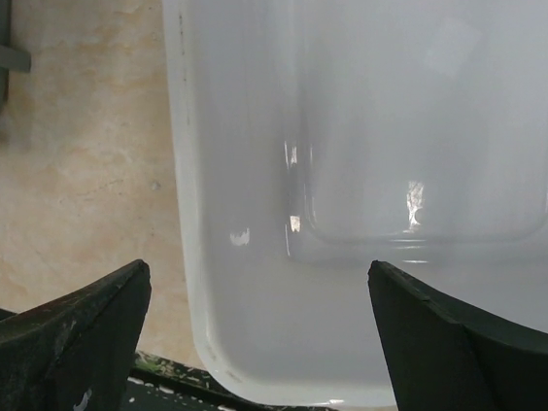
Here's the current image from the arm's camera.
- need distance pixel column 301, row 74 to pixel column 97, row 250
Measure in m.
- approx. 0.249m
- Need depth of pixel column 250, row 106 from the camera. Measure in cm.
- approx. 32.8cm
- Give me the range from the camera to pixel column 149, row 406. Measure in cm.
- approx. 37.3cm
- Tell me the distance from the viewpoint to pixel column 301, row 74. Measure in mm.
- approx. 319mm
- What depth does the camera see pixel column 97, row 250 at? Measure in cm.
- approx. 36.2cm
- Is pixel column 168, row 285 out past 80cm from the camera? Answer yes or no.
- no
